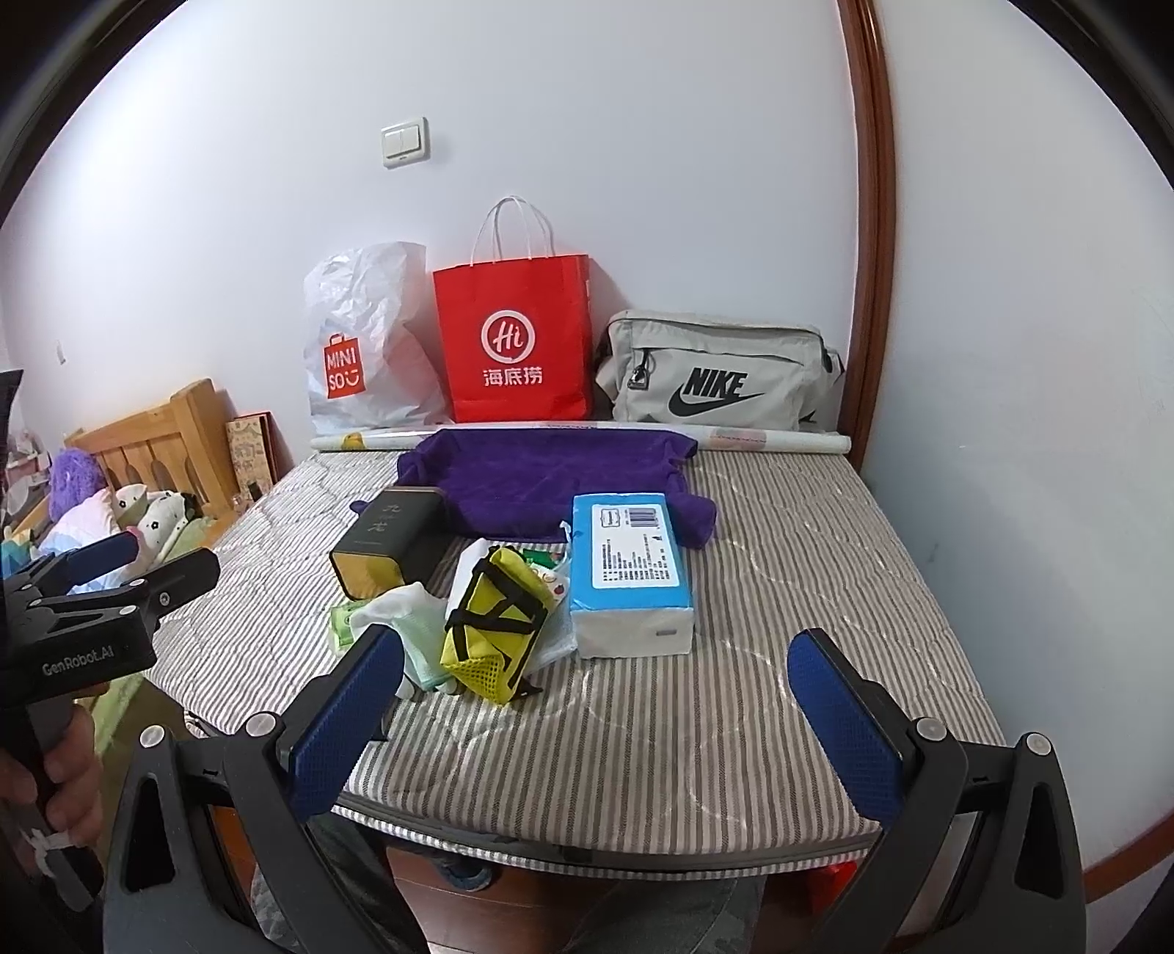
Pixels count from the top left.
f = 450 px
**Question:** Hit the white plastic bag at pixel [368, 372] from its left side, as seen in the image: would it move toward the picture's middle?
A. no B. yes
**Answer:** B

**Question:** Nudging the white plastic bag at pixel [368, 372] so it sits nearer the image's vertical centre line means moving it which way, right or left?
A. left B. right
**Answer:** B

